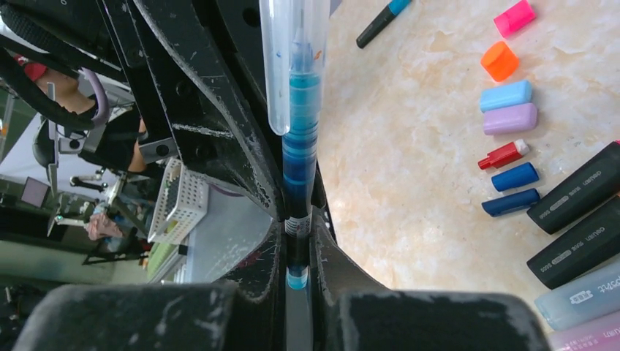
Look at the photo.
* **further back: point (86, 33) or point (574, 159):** Point (574, 159)
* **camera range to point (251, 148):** 10.3cm
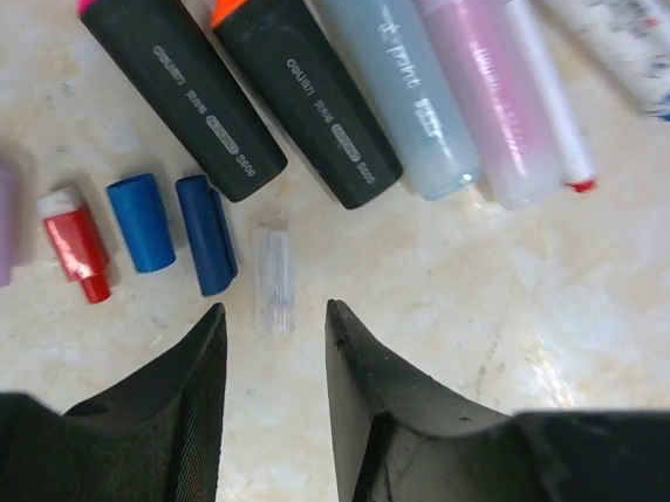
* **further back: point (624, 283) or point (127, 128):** Point (624, 283)
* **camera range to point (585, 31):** 16.7cm
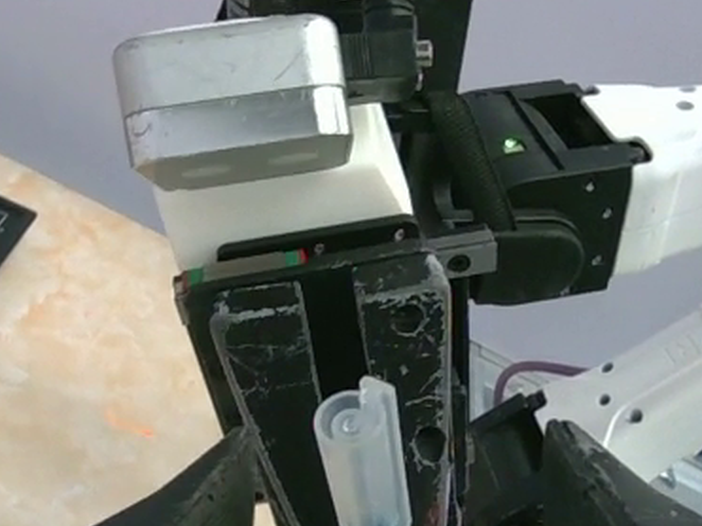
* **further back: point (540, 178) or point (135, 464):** Point (135, 464)
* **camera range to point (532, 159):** 28.2cm
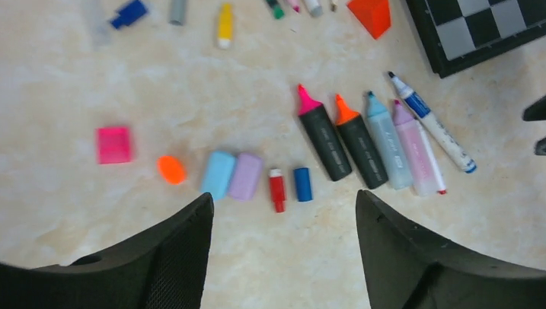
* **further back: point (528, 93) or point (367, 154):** Point (528, 93)
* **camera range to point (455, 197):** 34.8cm
